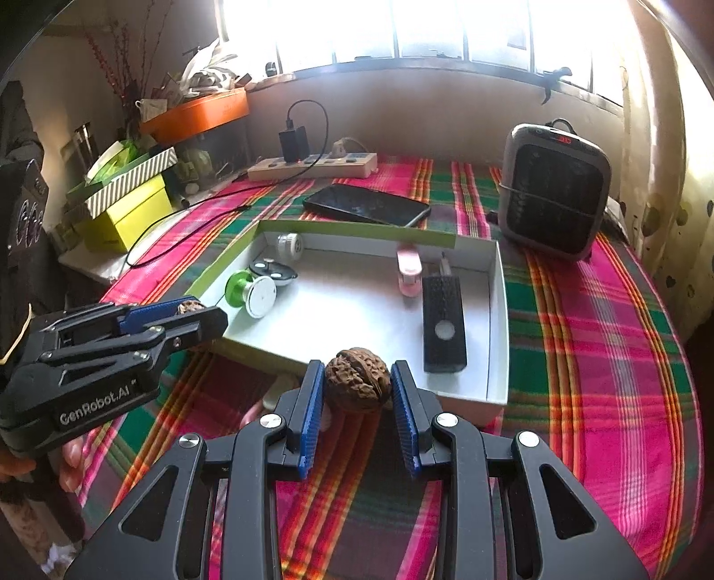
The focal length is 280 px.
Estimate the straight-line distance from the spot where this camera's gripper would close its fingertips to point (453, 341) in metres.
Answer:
0.07

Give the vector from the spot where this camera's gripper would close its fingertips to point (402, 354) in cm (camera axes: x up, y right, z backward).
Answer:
(-0.1, 3.2, -5.8)

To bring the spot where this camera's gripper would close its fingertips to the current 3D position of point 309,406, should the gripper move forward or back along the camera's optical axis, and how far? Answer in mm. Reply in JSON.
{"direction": "back", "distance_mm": 39}

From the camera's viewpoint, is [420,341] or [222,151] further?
[222,151]

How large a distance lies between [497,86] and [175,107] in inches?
25.84

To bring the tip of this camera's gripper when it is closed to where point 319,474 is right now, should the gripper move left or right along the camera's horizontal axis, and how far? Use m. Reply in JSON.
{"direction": "left", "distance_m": 0.022}

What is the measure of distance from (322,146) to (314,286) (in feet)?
1.56

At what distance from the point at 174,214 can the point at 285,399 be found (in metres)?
0.54

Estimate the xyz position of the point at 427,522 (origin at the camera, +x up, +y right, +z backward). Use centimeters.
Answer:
(-12.0, 3.9, -10.8)

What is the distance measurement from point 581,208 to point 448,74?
1.318 ft

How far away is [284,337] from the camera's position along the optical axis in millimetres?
208

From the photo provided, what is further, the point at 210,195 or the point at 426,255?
the point at 210,195

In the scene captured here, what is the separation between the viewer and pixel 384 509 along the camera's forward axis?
0.12 meters

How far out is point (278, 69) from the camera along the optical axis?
1.560ft

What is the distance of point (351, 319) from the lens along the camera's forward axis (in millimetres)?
214

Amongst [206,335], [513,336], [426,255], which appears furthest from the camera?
[426,255]

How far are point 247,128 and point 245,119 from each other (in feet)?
0.10

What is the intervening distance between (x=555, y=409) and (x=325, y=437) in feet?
0.51

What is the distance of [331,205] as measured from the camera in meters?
0.34

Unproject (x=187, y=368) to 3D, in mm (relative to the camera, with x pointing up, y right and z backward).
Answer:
(-58, -140, -195)

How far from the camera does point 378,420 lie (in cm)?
15.7

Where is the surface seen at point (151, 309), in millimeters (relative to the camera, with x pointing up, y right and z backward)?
(-6, -128, -138)

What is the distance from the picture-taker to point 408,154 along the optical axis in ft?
1.71

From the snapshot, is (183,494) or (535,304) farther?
(535,304)

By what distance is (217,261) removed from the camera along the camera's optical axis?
0.23 m

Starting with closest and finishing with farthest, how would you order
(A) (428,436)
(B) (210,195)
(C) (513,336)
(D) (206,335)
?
(A) (428,436) < (D) (206,335) < (C) (513,336) < (B) (210,195)

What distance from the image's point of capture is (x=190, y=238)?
359mm
